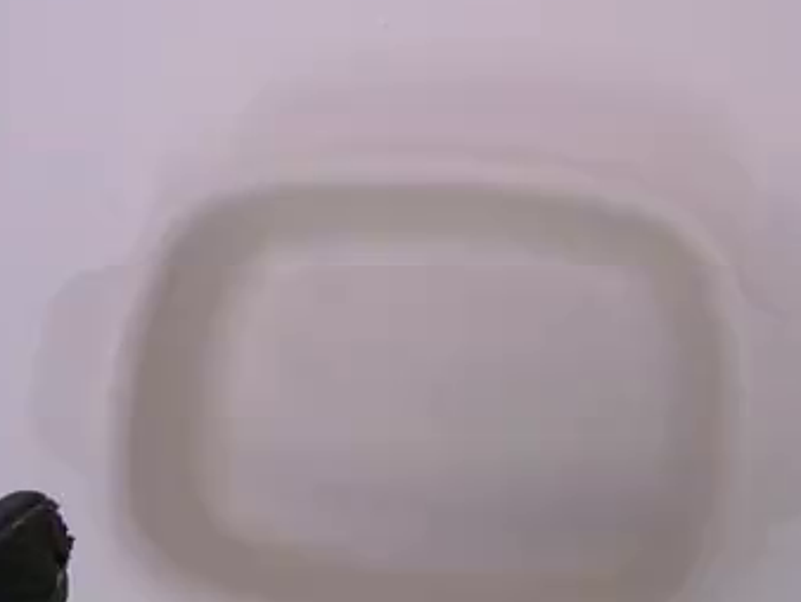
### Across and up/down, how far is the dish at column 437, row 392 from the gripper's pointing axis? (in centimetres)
Left: 2.5 centimetres, then down: 12.2 centimetres

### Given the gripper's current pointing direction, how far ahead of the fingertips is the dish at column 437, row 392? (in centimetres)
18.3 centimetres

